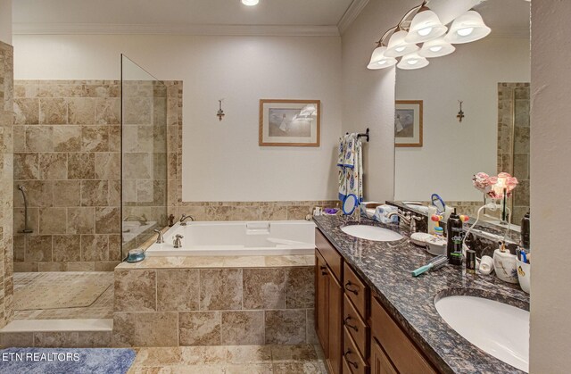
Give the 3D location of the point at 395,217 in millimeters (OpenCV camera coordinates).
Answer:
(712, 196, 1796)

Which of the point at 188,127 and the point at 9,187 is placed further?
the point at 188,127

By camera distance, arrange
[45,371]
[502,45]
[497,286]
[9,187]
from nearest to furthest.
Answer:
1. [497,286]
2. [502,45]
3. [45,371]
4. [9,187]

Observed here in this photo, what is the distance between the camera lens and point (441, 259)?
105 centimetres

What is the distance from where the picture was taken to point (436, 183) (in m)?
1.51

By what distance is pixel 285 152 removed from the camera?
309cm

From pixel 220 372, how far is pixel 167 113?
2.47 m

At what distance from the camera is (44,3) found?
2.52 metres

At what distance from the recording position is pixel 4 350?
1.89m

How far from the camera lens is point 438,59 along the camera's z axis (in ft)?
4.84

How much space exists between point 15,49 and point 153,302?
10.1ft

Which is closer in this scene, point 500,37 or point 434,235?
point 500,37

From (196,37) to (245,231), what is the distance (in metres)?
2.13

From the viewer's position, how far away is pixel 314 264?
203 cm

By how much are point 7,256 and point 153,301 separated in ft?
3.77

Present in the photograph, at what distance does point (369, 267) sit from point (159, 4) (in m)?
2.88

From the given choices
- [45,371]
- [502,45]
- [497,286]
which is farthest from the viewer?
[45,371]

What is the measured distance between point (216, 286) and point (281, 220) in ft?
4.13

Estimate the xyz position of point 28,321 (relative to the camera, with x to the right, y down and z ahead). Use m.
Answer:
(-1.87, 0.98, 2.02)

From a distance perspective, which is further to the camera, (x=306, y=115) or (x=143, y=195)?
(x=306, y=115)

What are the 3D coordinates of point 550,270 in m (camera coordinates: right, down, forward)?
(0.37, 0.12, 0.39)

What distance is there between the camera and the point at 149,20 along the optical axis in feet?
9.21

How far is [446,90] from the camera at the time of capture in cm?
142
